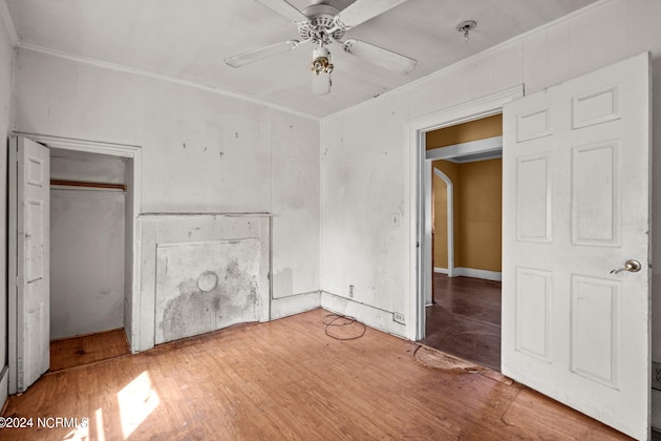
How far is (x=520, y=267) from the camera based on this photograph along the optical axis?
2420 mm

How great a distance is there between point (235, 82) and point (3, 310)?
272 centimetres

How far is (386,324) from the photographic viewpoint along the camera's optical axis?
3623 millimetres

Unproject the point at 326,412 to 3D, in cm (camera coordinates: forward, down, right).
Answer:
(215, 128, -2)

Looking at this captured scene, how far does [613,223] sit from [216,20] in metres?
2.94

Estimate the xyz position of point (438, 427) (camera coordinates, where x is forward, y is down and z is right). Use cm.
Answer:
(198, 128, 66)

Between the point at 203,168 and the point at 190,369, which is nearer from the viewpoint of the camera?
the point at 190,369

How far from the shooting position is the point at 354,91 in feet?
11.8

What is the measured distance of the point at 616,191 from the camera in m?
1.92

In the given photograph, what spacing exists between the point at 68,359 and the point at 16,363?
1.94 feet

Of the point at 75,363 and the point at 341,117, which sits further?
the point at 341,117

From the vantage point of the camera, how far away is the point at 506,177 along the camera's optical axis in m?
2.53

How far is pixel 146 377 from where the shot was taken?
103 inches

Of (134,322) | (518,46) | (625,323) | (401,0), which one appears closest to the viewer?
(401,0)

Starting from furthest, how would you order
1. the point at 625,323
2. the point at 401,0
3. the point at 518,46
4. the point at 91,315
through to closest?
the point at 91,315 → the point at 518,46 → the point at 625,323 → the point at 401,0

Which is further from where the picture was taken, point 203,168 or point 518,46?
point 203,168

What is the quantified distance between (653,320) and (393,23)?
2.55 m

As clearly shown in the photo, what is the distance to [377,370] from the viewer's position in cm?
273

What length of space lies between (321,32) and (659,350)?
281 cm

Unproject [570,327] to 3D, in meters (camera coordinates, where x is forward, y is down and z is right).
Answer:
(2.12, 0.70, 1.58)

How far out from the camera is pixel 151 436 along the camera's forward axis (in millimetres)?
1912

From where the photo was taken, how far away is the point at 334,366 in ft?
9.16

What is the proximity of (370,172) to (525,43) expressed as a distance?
188cm
